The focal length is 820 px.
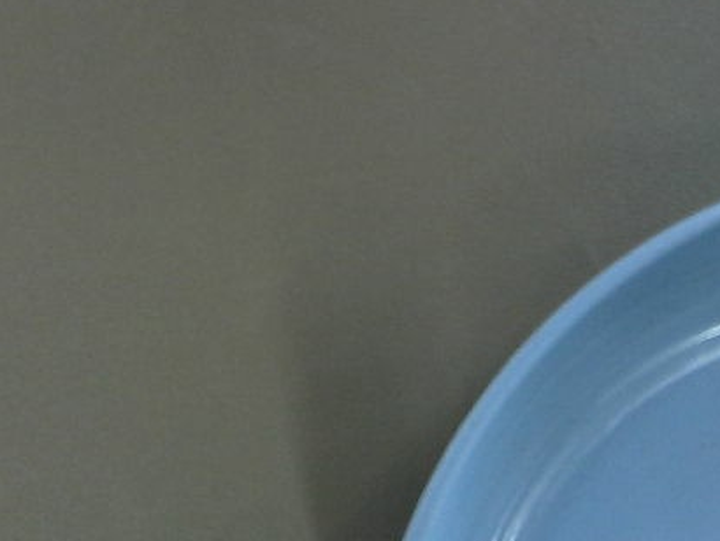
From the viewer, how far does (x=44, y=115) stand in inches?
5.95

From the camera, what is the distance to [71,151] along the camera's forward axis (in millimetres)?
151

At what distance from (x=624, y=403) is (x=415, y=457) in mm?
41

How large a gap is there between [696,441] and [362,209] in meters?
0.077

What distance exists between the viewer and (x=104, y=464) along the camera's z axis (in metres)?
0.151

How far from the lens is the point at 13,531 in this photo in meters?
0.150

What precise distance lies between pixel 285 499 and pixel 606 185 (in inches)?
3.42

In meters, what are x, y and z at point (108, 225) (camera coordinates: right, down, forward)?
(-0.047, -0.008, 0.152)

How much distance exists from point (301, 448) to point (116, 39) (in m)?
0.084

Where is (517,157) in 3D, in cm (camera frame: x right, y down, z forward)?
(3.0, -2.2, 15.9)

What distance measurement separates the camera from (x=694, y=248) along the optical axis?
0.153m

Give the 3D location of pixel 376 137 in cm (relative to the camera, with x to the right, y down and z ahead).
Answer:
(0.3, -2.5, 15.7)

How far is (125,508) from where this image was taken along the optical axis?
0.152 meters

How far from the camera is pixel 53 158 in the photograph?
0.151 metres

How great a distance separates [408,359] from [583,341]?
0.033 m

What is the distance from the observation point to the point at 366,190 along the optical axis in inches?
6.16

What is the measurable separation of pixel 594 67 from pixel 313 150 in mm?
56

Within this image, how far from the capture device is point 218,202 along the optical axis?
15.4 cm
